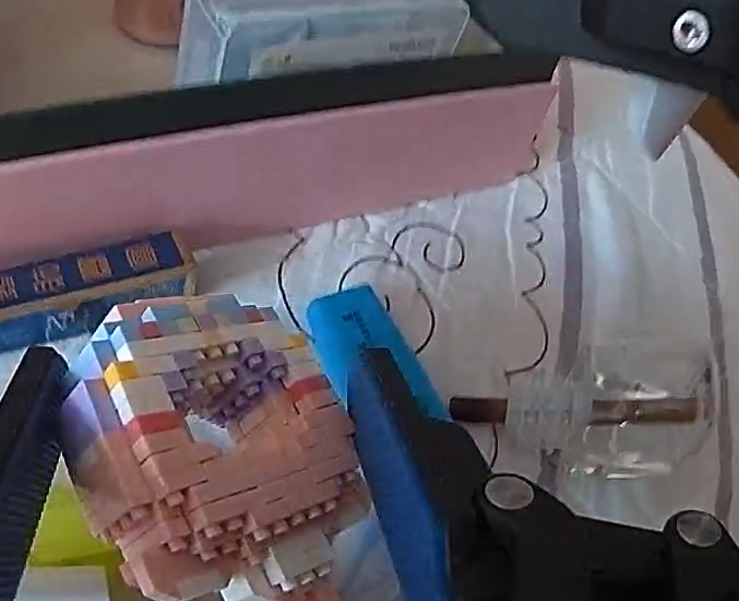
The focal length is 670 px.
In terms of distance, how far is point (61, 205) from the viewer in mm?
154

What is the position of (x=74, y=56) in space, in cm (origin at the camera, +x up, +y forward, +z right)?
(9.2, 22.5, -11.0)

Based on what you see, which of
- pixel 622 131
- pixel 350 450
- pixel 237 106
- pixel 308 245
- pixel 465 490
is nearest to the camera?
pixel 465 490

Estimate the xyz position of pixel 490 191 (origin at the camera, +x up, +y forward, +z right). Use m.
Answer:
(0.039, 0.245, 0.046)

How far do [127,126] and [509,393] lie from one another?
0.13 m

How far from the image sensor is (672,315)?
0.23 meters

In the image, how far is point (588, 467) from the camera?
0.18 meters

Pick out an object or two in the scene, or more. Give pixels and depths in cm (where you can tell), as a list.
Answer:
- pink-sided box (110,193): 15.9 cm
- yellow pack (56,532)
- small glass bottle (602,412)
- pastel brick model (219,434): 10.2 cm
- clear plastic case (318,13)

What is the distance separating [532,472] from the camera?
183mm

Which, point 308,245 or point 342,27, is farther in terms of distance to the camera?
point 308,245

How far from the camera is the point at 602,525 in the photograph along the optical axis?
8.7 cm

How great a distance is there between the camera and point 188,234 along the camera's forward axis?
186 mm

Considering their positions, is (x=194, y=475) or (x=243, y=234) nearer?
(x=194, y=475)

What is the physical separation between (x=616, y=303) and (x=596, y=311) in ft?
0.04

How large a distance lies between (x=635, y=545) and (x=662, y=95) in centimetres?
7.0

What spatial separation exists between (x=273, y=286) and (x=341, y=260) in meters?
0.02

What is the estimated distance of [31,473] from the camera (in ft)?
0.29

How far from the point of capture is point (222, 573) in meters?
0.10
